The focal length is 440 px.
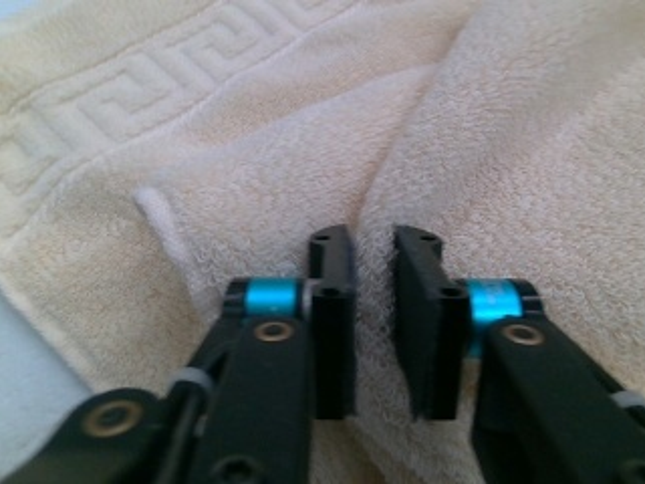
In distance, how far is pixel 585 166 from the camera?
14.1 centimetres

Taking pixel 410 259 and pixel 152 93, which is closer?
pixel 410 259

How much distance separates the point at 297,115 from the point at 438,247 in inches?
3.27

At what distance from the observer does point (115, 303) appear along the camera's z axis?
0.367ft

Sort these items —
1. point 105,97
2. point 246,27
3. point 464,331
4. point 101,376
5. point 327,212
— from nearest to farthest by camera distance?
point 464,331
point 101,376
point 327,212
point 105,97
point 246,27

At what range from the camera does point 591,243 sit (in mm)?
119

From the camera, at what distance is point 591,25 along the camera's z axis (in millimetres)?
163

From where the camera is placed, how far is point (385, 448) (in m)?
0.10

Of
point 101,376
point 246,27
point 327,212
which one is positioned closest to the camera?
point 101,376

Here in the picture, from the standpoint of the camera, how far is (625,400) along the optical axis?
2.38 inches

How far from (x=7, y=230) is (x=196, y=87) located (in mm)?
84

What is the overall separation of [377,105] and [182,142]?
7.1cm

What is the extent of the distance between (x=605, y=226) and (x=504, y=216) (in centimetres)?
2.9

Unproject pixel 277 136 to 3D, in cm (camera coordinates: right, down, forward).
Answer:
(-1.5, -3.5, 14.7)

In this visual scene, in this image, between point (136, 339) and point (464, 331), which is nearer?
point (464, 331)

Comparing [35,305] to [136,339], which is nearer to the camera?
[136,339]

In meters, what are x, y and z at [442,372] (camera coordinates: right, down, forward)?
(0.022, 0.023, 0.078)

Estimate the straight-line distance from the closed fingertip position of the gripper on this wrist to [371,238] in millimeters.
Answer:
9

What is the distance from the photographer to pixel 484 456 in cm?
7.1

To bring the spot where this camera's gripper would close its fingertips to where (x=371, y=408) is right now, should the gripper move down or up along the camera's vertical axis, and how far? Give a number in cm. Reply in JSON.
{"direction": "down", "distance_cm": 2.9}

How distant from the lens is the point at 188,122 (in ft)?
0.54

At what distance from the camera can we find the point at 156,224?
0.384 ft

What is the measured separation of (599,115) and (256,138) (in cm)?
12.4

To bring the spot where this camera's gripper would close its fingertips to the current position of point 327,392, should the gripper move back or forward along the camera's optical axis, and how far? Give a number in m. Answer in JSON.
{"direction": "back", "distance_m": 0.032}

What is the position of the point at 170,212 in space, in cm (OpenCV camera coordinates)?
(-4.2, -0.8, 12.0)

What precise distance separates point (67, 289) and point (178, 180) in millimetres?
43

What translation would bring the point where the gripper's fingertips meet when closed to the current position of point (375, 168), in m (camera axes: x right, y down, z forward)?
(0.005, -0.030, 0.022)
